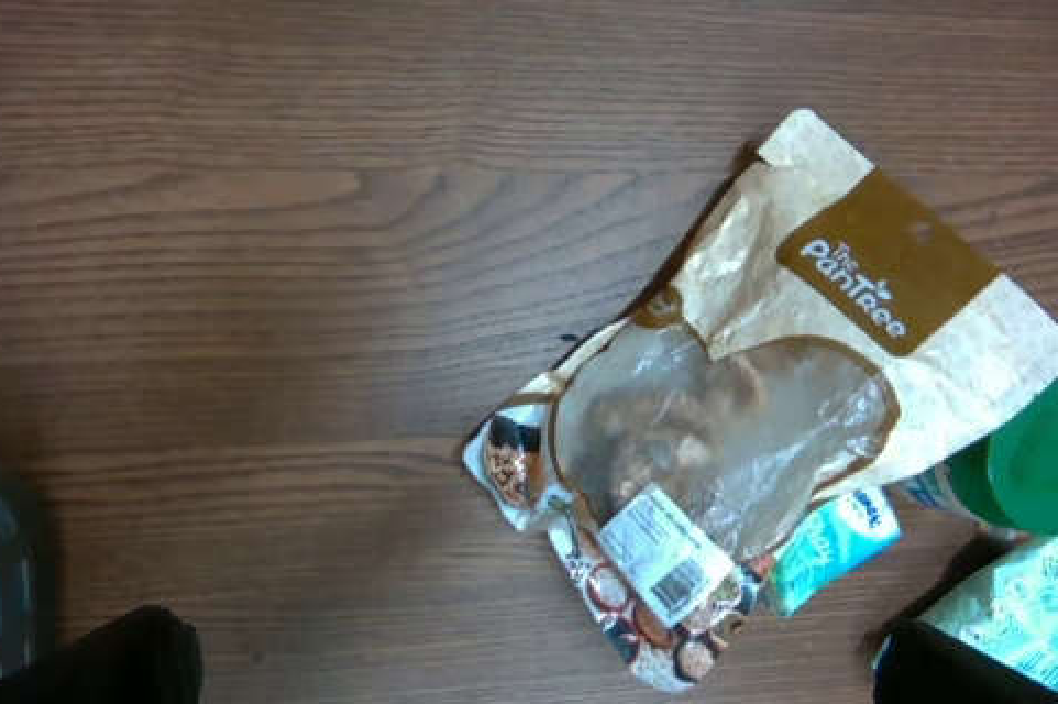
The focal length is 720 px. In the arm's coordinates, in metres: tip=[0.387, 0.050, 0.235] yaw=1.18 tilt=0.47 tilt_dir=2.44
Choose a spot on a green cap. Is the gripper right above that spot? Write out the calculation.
Green cap: pixel (1041, 474)
Going straight down, the gripper lands at: (452, 462)
Gap right in the image ≈ 0.233 m
Gap up in the image ≈ 0.003 m
Image right, in the arm's axes = (cos(yaw), sin(yaw)) = (cos(1.18), sin(1.18)) = (0.381, 0.925)
Image up, in the arm's axes = (-sin(yaw), cos(yaw)) = (-0.925, 0.381)
Move = gap right × image right + gap up × image up = 0.233 × (0.381, 0.925) + 0.003 × (-0.925, 0.381) = (0.086, 0.217) m
New position = tip + move = (0.387, 0.050) + (0.086, 0.217) = (0.473, 0.267) m
Length of the move = √(0.086² + 0.217²) = 0.233 m
Lined up (within 0.02 m)? 0.233 ≥ 0.02, so no
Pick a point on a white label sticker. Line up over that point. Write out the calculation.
White label sticker: pixel (674, 564)
Going straight down, the gripper lands at: (452, 462)
Gap right in the image ≈ 0.087 m
Gap up in the image ≈ -0.036 m
Image right, in the arm's axes = (cos(yaw), sin(yaw)) = (cos(1.18), sin(1.18)) = (0.381, 0.925)
Image up, in the arm's axes = (-sin(yaw), cos(yaw)) = (-0.925, 0.381)
Move = gap right × image right + gap up × image up = 0.087 × (0.381, 0.925) + (-0.036) × (-0.925, 0.381) = (0.066, 0.067) m
New position = tip + move = (0.387, 0.050) + (0.066, 0.067) = (0.453, 0.117) m
Length of the move = √(0.066² + 0.067²) = 0.094 m
Already lined up (within 0.02 m)? 0.094 ≥ 0.02, so no
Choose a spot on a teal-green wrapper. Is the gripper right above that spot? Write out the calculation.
Teal-green wrapper: pixel (1030, 608)
Going straight down, the gripper lands at: (452, 462)
Gap right in the image ≈ 0.279 m
Gap up in the image ≈ -0.069 m
Image right, in the arm's axes = (cos(yaw), sin(yaw)) = (cos(1.18), sin(1.18)) = (0.381, 0.925)
Image up, in the arm's axes = (-sin(yaw), cos(yaw)) = (-0.925, 0.381)
Move = gap right × image right + gap up × image up = 0.279 × (0.381, 0.925) + (-0.069) × (-0.925, 0.381) = (0.170, 0.232) m
New position = tip + move = (0.387, 0.050) + (0.170, 0.232) = (0.557, 0.282) m
Length of the move = √(0.170² + 0.232²) = 0.288 m
Lined up (within 0.02 m)? 0.288 ≥ 0.02, so no
